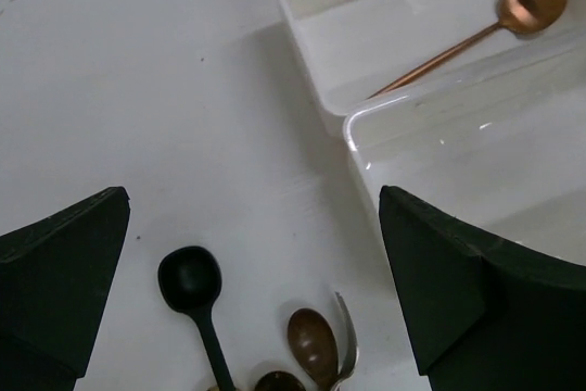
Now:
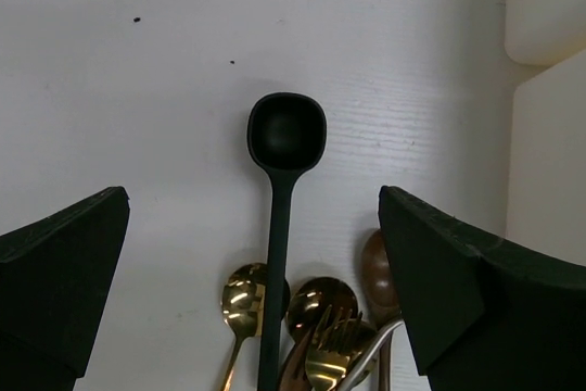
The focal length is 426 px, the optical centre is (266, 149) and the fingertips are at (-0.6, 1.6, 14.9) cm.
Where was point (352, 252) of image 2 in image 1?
[282, 341]
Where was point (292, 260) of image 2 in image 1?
[240, 371]
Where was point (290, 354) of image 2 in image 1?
out of view
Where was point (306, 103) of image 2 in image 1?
[196, 250]
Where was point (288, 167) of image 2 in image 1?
[201, 304]
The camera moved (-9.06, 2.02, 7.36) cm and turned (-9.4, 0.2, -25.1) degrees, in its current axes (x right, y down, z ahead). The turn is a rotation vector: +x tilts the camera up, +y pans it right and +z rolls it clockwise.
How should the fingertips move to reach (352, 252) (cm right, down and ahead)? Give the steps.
In image 1: (282, 341)
Lens distortion: small
With the camera's turn undone = (282, 341) rotated by (9.4, -0.2, 25.1) degrees = (216, 253)
Parallax in x = 216 − 352 = -136 px
Pixels from centre = 216 − 266 = -50 px
Depth = (focal length × move right − pixels from centre × move ahead) / parallax = (426 × (-9.06) − (-50) × 7.36) / (-136) = (-3859.56 − (-368)) / (-136) = -3491.56 / (-136) = 25.7 cm
Right of the camera = (x − centre x) × depth / focal length = (352 − 266) × 25.7 / 426 = 5.2 cm
Down from the camera = (y − centre y) × depth / focal length = (252 − 149) × 25.7 / 426 = 6.2 cm
Offset = (right, down, depth) − fingertips = (5.2, 6.2, 25.7) − (-0.6, 1.6, 14.9) = (5.8, 4.6, 10.8) cm
Would the fingertips close on that exact spot? no
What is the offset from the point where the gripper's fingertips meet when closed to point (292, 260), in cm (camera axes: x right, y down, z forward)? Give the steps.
In image 1: (240, 371)
Lens distortion: small
With the camera's turn undone = (240, 371) rotated by (9.4, -0.2, 25.1) degrees = (169, 261)
Parallax in x = 169 − 292 = -123 px
Pixels from centre = 169 − 266 = -97 px
Depth = (focal length × move right − pixels from centre × move ahead) / parallax = (426 × (-9.06) − (-97) × 7.36) / (-123) = (-3859.56 − (-713.92)) / (-123) = -3145.64 / (-123) = 25.6 cm
Right of the camera = (x − centre x) × depth / focal length = (292 − 266) × 25.6 / 426 = 1.6 cm
Down from the camera = (y − centre y) × depth / focal length = (260 − 149) × 25.6 / 426 = 6.7 cm
Offset = (right, down, depth) − fingertips = (1.6, 6.7, 25.6) − (-0.6, 1.6, 14.9) = (2.2, 5.1, 10.7) cm
Would the fingertips close on that exact spot? no
